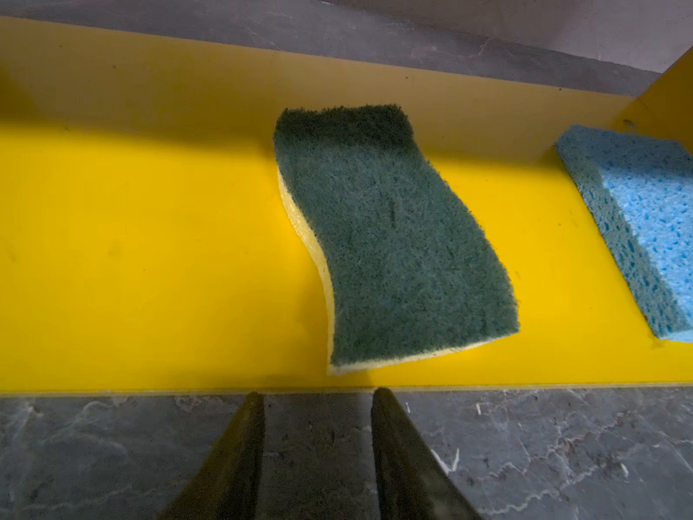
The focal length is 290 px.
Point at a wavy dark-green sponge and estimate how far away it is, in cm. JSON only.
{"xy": [390, 234], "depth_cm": 10.7}
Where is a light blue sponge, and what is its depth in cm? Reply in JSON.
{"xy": [660, 234], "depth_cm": 13.8}
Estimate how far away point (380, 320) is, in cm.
9.2
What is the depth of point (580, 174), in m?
0.166
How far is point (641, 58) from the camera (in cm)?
29.9
